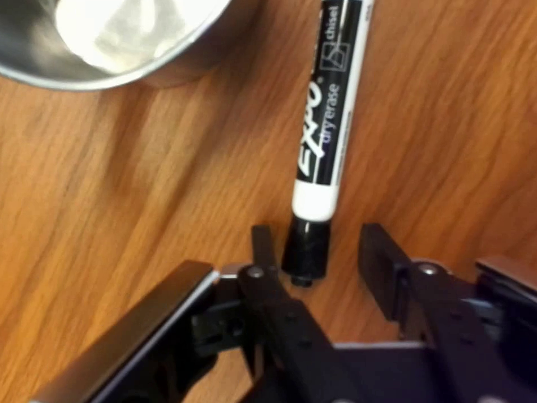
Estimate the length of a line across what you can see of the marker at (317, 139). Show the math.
Physical size ≈ 1.7 cm
Opposite edges: (301, 136), (347, 145)
Apparent size = √((347 - 301)² + (145 - 136)²) = 47 px
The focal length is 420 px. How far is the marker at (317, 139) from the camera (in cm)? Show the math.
Distance from the camera = focal length · physical size / apparent size = 420 · 1.7 / 47 = 15.2 cm
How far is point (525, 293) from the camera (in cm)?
11.2
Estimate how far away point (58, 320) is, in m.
0.19
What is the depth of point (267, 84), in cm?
15.9
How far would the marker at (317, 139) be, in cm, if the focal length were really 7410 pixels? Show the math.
Distance from the camera = focal length · physical size / apparent size = 7410 · 1.7 / 47 = 268.0 cm
